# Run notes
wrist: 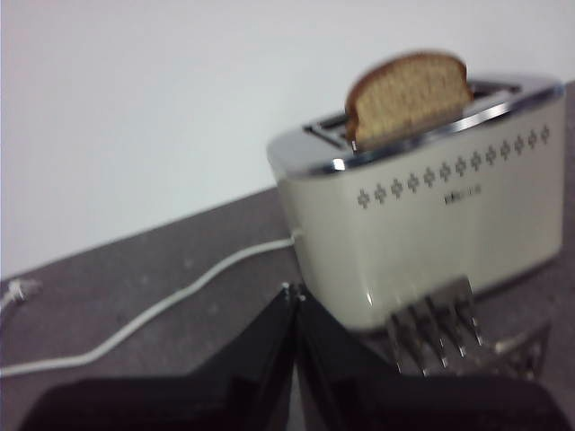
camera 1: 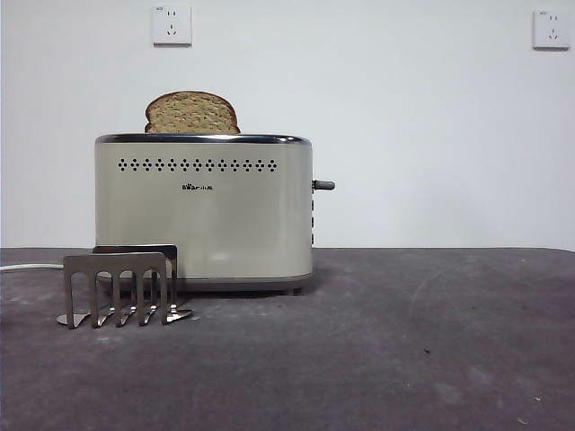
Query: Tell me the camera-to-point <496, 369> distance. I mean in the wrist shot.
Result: 12.4 inches
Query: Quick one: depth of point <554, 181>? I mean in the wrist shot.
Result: 13.6 inches
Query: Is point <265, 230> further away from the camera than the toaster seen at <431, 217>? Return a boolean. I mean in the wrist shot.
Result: True
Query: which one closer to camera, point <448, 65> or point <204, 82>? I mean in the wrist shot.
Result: Point <448, 65>
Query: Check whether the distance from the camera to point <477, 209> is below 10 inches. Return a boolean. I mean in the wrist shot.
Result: False
